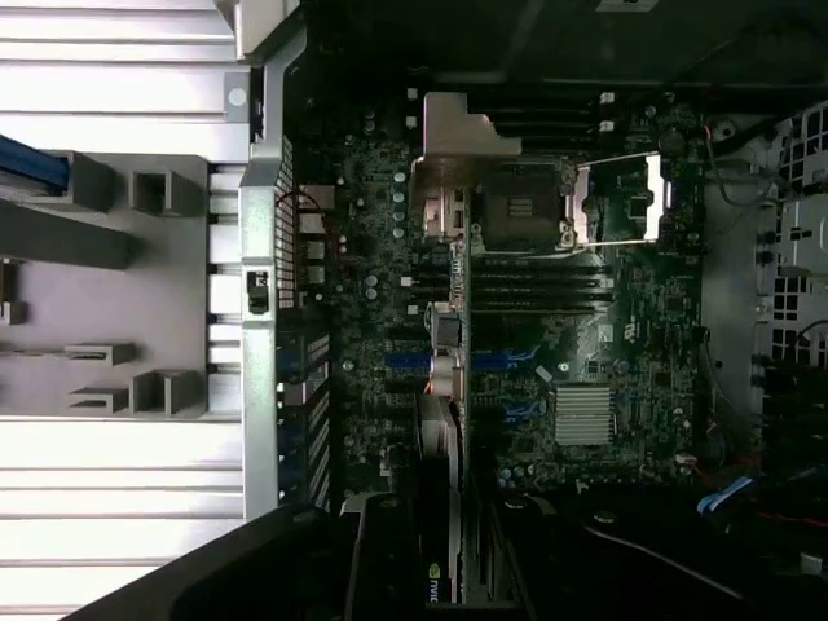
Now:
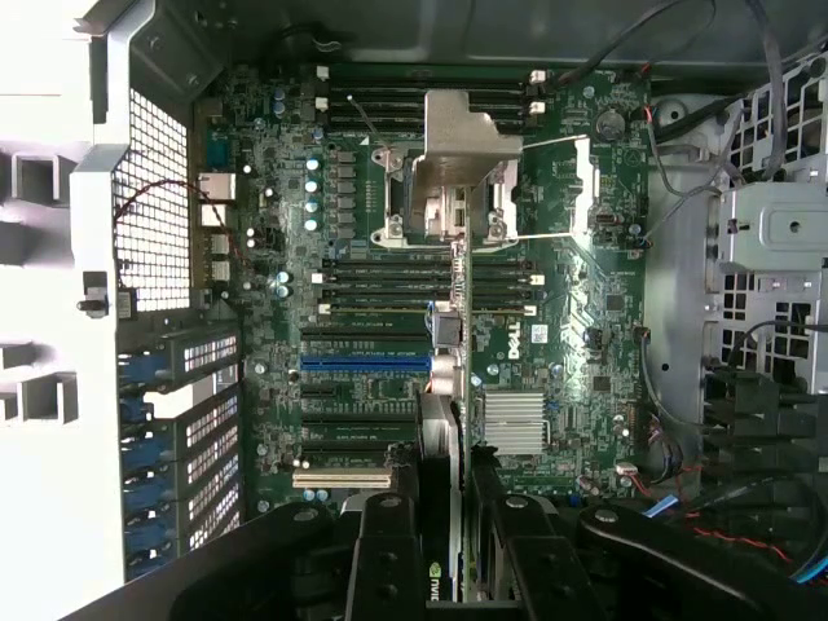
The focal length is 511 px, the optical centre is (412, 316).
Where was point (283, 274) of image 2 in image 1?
[373, 278]
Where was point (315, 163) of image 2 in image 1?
[402, 176]
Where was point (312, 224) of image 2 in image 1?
[399, 232]
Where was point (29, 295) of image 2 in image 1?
[130, 298]
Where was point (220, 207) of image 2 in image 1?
[318, 216]
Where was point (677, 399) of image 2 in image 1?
[734, 393]
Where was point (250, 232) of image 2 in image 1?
[343, 239]
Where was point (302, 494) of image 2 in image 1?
[386, 483]
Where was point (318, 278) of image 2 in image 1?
[407, 282]
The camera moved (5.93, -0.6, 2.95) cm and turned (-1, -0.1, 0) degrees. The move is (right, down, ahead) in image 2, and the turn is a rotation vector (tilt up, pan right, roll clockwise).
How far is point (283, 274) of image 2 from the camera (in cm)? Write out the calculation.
Same point in image 1: (373, 278)
Lens distortion: small
Without the rotation = (373, 278) rotated by (1, 0.1, 0) degrees = (374, 269)
Parallax in x = 374 − 283 = 91 px
Pixels from centre = 374 − 412 = -38 px
Depth = (focal length × move right − pixels from centre × move ahead) ÷ parallax = (511 × 5.93 − (-38) × 2.95) ÷ 91 = (3030.23 − (-112.1)) ÷ 91 = 3142.33 ÷ 91 = 34.5 cm
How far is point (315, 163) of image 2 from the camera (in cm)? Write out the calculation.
Same point in image 1: (402, 176)
Lens distortion: small
Without the rotation = (402, 176) rotated by (1, 0.1, 0) degrees = (403, 166)
Parallax in x = 403 − 315 = 88 px
Pixels from centre = 403 − 412 = -9 px
Depth = (focal length × move right − pixels from centre × move ahead) ÷ parallax = (511 × 5.93 − (-9) × 2.95) ÷ 88 = (3030.23 − (-26.55)) ÷ 88 = 3056.78 ÷ 88 = 34.7 cm
